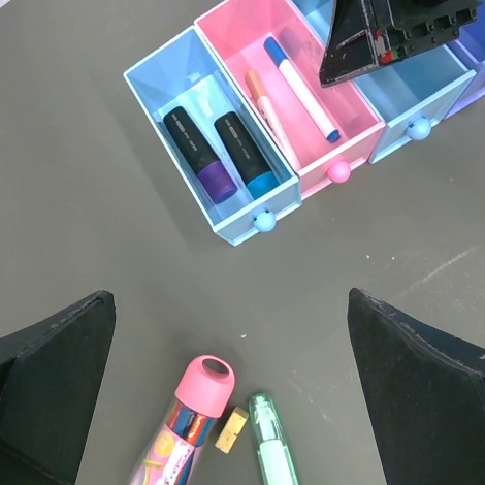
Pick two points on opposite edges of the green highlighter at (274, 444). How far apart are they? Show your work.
Actual span ≈ 2.5 cm
Edges: (257, 449), (286, 442)
Span in pixels = sqrt((286 - 257)^2 + (449 - 442)^2) = 30 px
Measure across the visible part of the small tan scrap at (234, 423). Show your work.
Actual span ≈ 3.7 cm
Edges: (220, 450), (243, 409)
Span in pixels = sqrt((243 - 220)^2 + (450 - 409)^2) = 47 px
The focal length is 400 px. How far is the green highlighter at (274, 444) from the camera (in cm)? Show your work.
Depth = focal length * actual span / span in pixels = 400 * 2.5 / 30 = 33.3 cm
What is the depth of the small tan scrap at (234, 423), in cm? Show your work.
Depth = focal length * actual span / span in pixels = 400 * 3.7 / 47 = 31.5 cm
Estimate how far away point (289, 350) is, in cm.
35.2
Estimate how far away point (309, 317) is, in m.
0.354
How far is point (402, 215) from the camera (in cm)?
35.5
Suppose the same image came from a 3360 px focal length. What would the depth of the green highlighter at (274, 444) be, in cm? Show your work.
Depth = focal length * actual span / span in pixels = 3360 * 2.5 / 30 = 280.0 cm
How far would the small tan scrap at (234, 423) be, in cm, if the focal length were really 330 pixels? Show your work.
Depth = focal length * actual span / span in pixels = 330 * 3.7 / 47 = 26.0 cm
